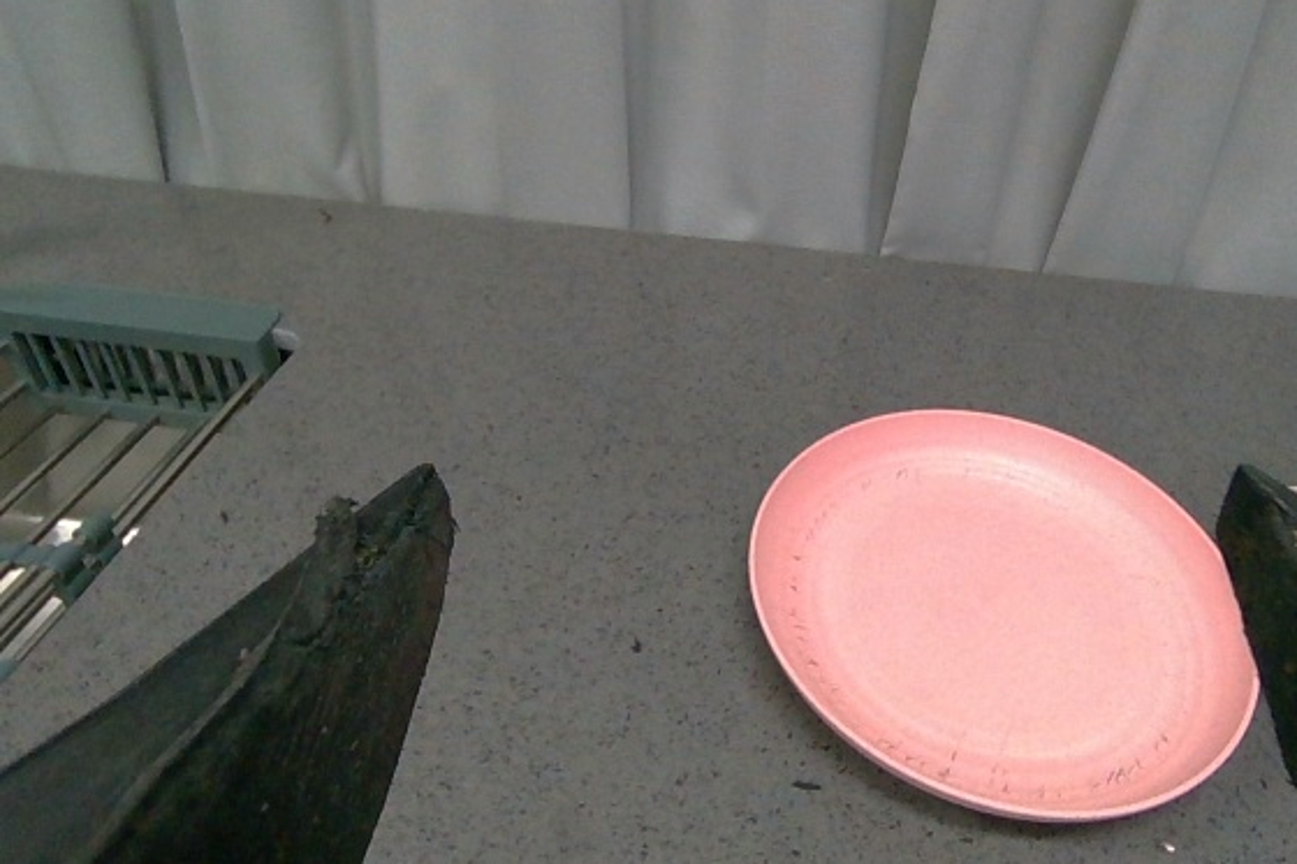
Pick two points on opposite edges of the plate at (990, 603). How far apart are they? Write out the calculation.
Real span ~ 22.4 cm
Edge pixels: (765, 496), (1241, 735)
Span in pixels = sqrt((1241 - 765)**2 + (735 - 496)**2) = 533 px
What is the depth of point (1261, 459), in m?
0.55
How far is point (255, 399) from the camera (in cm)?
56.0
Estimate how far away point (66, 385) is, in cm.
65.7
